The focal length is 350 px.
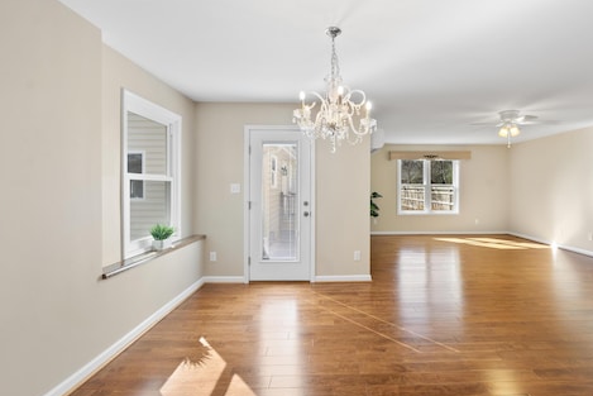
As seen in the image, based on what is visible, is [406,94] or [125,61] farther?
[406,94]

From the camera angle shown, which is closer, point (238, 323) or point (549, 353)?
point (549, 353)

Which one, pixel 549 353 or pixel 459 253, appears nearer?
pixel 549 353

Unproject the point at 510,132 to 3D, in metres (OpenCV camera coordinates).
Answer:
(3.30, -1.01, 5.00)

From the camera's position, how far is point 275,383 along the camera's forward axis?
2336 millimetres

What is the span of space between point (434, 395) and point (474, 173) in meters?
7.72

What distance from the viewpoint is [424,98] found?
4136 millimetres

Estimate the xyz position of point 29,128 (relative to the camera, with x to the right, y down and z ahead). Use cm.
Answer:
(-143, -38, 205)

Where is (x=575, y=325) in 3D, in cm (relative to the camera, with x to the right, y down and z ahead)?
(256, 117, 296)

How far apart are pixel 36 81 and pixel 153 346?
2.07 metres

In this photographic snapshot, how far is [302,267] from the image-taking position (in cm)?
468

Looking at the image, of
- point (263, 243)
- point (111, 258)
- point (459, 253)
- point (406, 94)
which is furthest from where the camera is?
point (459, 253)

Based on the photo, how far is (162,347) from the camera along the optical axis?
2.96 m

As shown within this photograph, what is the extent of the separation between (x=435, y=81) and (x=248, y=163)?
2.47 metres

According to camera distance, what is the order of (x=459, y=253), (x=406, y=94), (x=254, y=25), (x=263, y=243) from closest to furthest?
(x=254, y=25) → (x=406, y=94) → (x=263, y=243) → (x=459, y=253)

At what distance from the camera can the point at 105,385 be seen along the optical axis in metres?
2.45

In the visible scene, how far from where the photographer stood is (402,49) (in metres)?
2.65

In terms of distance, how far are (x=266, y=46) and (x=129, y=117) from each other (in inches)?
60.4

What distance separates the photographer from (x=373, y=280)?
4669 millimetres

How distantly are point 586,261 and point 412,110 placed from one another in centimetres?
392

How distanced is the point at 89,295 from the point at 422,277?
3877 millimetres

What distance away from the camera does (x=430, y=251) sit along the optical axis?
660 centimetres

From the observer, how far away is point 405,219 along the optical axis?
8768mm
